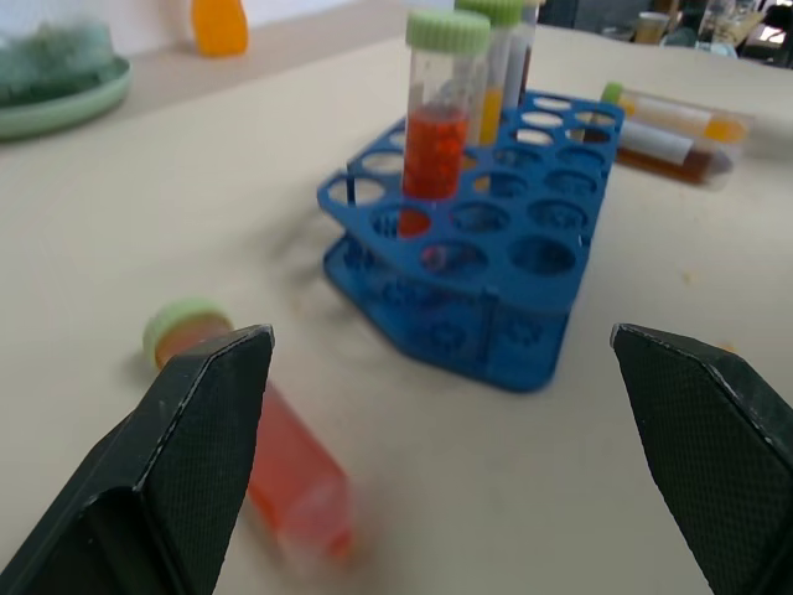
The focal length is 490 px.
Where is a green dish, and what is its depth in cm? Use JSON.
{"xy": [47, 117], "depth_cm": 38.8}
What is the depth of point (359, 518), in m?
0.158
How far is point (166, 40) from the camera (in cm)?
61.0
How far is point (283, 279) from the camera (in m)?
0.255
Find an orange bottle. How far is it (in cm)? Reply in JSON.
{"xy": [218, 19], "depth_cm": 56.5}
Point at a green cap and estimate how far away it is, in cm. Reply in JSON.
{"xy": [444, 31], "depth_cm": 18.9}
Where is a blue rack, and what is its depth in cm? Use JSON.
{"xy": [472, 296], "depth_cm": 18.6}
